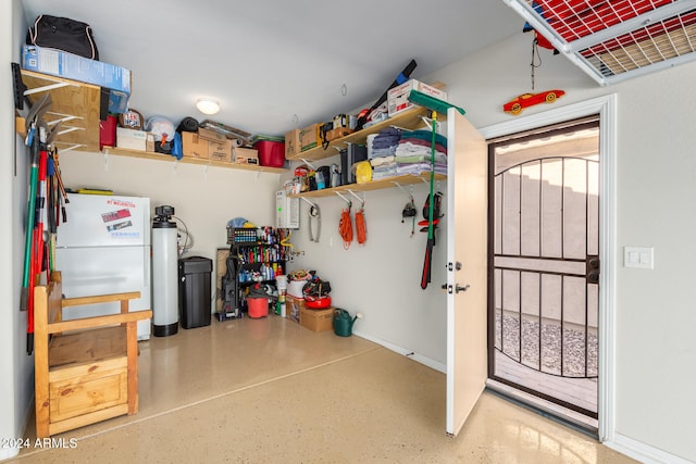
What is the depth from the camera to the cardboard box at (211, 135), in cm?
427.0
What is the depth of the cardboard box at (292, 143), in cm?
419.9
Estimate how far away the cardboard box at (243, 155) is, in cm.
467.4
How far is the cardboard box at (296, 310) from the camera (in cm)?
451.2
